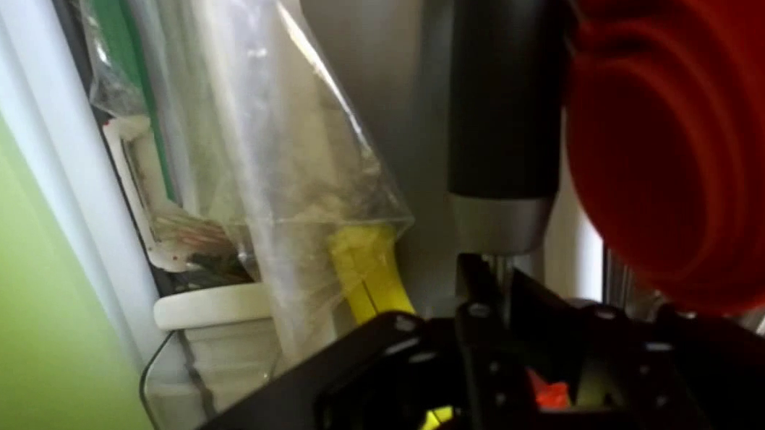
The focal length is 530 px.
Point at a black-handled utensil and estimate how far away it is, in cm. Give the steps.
Location: (505, 94)
Edge pixels: (447, 120), (561, 126)
Size in the image = √((561 - 447)² + (126 - 120)²) = 114 px
True size ≈ 2.9 cm
Distance = focal length · true size / size in the image = 530 · 2.9 / 114 = 13.5 cm
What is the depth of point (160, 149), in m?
0.196
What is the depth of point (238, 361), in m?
0.223
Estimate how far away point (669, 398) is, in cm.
8.8
